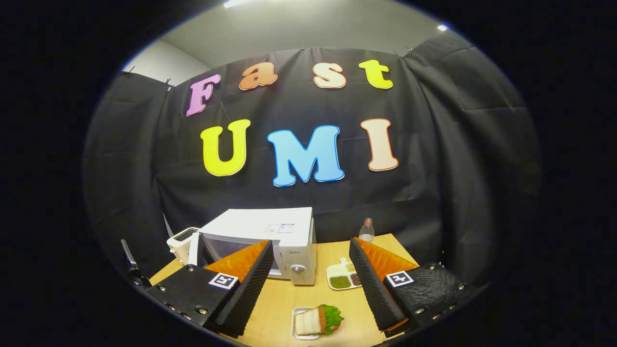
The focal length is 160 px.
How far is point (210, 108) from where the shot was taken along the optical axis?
0.660 m

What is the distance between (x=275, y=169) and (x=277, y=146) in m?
0.129

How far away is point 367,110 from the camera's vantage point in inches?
27.30

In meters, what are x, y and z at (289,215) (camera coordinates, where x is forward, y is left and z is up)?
(0.582, 0.078, -0.173)

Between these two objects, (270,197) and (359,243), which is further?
(270,197)

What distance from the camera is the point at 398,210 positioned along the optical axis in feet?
2.384

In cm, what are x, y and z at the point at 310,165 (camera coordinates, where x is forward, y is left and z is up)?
(72.8, -0.4, 6.0)

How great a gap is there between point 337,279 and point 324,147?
64.1 cm

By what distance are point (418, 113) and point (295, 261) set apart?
98.4 cm

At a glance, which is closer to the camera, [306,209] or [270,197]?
[306,209]

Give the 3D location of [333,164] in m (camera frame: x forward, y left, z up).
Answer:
(0.728, -0.112, 0.068)

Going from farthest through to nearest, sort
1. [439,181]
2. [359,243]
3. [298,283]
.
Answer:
[439,181]
[298,283]
[359,243]

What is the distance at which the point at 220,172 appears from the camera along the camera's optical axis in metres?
0.703

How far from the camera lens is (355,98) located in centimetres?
68.6

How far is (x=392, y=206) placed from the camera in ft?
2.392

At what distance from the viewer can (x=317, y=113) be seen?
0.697 meters

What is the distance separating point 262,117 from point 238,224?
565mm

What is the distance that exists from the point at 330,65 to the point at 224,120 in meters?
0.691

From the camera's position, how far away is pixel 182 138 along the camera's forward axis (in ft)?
2.203

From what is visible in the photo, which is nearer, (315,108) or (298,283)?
(298,283)

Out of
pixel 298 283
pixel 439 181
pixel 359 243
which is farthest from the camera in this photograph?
pixel 439 181

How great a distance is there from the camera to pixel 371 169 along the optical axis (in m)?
0.725

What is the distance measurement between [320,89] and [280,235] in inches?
30.25
